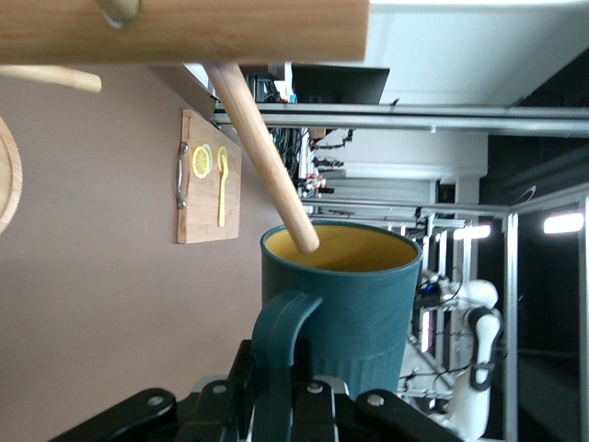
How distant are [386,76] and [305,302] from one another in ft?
3.96

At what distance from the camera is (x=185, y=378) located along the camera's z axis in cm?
69.1

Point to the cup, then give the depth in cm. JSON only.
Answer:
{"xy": [359, 303], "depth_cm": 14.7}

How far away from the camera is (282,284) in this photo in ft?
0.51

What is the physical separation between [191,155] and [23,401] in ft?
1.41

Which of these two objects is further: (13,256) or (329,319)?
(13,256)

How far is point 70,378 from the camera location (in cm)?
38.7

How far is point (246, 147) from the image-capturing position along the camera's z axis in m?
0.12

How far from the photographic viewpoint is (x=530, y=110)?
708mm

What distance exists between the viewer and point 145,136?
51.5 centimetres

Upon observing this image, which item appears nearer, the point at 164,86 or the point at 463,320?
the point at 164,86

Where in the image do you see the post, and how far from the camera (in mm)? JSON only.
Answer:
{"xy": [185, 28], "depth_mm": 91}

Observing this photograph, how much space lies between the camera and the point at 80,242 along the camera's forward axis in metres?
0.39

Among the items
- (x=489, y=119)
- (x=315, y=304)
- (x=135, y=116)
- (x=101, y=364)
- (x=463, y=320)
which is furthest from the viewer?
(x=463, y=320)

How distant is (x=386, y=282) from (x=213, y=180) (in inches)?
25.48

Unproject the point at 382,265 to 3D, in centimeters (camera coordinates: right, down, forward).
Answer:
(4.7, 2.3, 19.9)

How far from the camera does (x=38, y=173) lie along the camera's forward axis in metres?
0.34

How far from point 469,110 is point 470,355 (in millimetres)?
855

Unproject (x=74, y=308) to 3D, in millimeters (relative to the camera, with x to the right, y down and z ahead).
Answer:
(-245, 92, 388)
